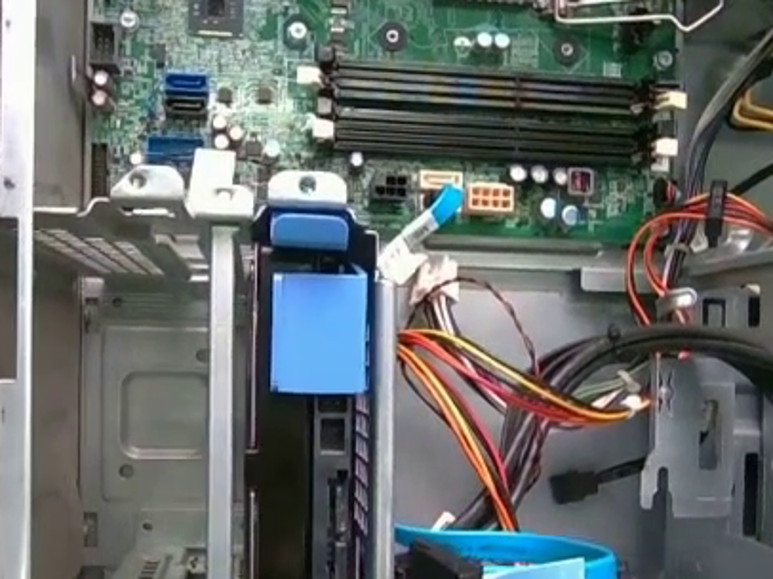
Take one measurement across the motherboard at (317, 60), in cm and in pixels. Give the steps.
Physical span ~ 24.1 cm
Opposite edges: (90, 52), (674, 73)
Span in the image = sqrt((674 - 90)**2 + (73 - 52)**2) = 584 px
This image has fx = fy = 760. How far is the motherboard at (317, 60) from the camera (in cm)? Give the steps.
Depth = focal length * physical span / span in the image = 760 * 24.1 / 584 = 31.4 cm
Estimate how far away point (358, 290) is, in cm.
16.6
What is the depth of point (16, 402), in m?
0.15
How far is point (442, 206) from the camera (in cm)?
26.2
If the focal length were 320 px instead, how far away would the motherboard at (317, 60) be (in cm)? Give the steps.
Depth = focal length * physical span / span in the image = 320 * 24.1 / 584 = 13.2 cm
